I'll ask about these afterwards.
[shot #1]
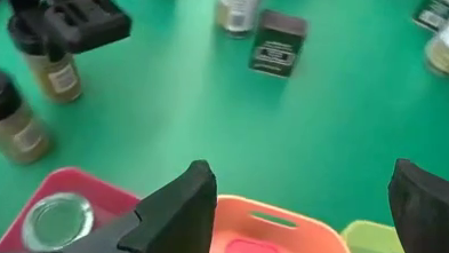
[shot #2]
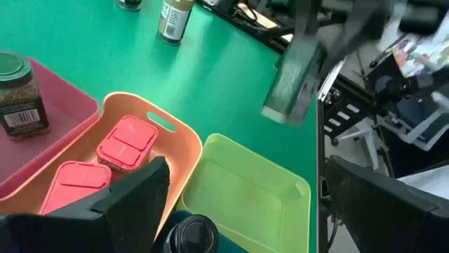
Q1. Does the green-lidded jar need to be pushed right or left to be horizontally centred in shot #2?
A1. right

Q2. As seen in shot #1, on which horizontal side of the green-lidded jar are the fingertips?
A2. right

